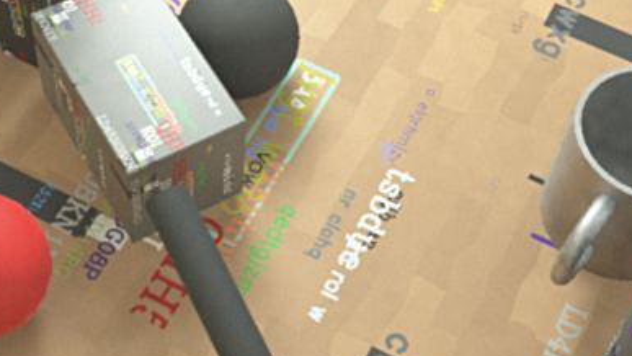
If I'm looking through this camera, how far away is the spot at [155, 93] (cm)?
Answer:
Looks like 65.2 cm.
If I'm looking through this camera, how far away is the ball at [244, 33] (cm)?
Answer:
Looks like 68.4 cm.
If I'm looking through this camera, how far away is the spot at [204, 302] (cm)?
Answer:
Looks like 60.1 cm.
If I'm looking through this camera, how far away is the spot at [8, 84] (cm)?
Answer:
Looks like 73.0 cm.
If I'm looking through this camera, how far away is the spot at [141, 25] (cm)?
Answer:
Looks like 67.4 cm.
If I'm looking through this camera, how far away is the spot at [281, 175] (cm)?
Answer:
Looks like 71.3 cm.
Measure the straight-line distance from the spot at [204, 302] to the ball at [244, 33]. I need it in cm.
Answer:
About 15.4 cm apart.
